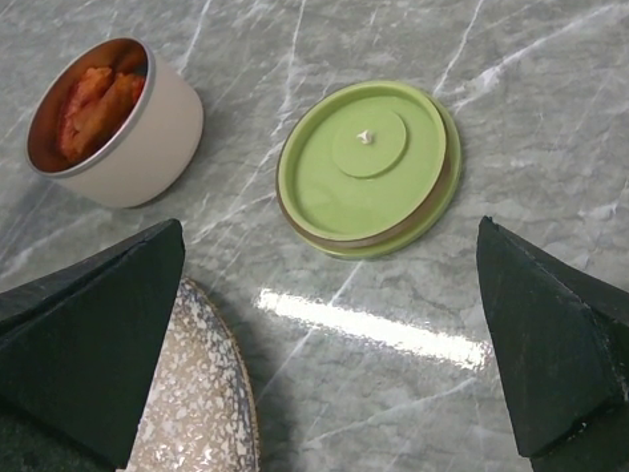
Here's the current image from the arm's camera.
[request] Which sits closer to the frame's right border: the food at pixel (103, 99) or the lid at pixel (371, 158)?
[reply] the lid
[request] Between the food at pixel (103, 99) and the lid at pixel (371, 158), which has the larger pixel column number, counting from the image's left edge: the food at pixel (103, 99) or the lid at pixel (371, 158)?
[reply] the lid
